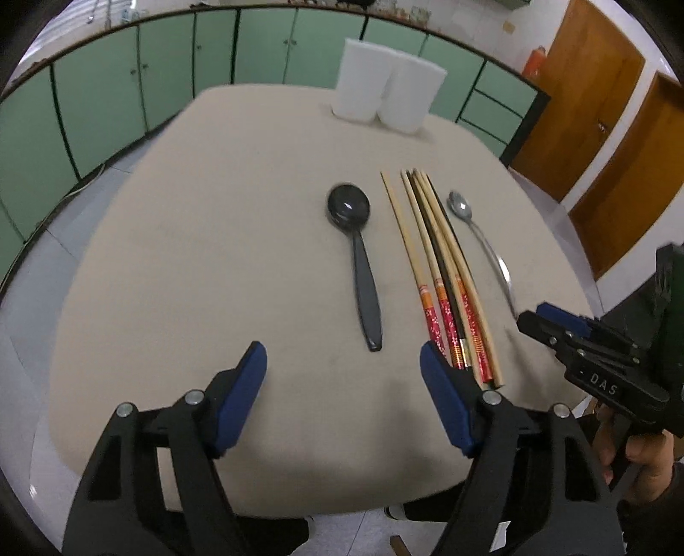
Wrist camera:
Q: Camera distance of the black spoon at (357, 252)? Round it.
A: roughly 18 centimetres
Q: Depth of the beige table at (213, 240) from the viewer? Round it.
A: roughly 17 centimetres
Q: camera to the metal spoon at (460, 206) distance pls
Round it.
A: roughly 25 centimetres
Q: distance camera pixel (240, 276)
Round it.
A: roughly 16 centimetres
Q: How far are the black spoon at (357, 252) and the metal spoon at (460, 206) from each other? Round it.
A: roughly 15 centimetres
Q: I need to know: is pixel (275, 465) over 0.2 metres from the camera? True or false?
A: false
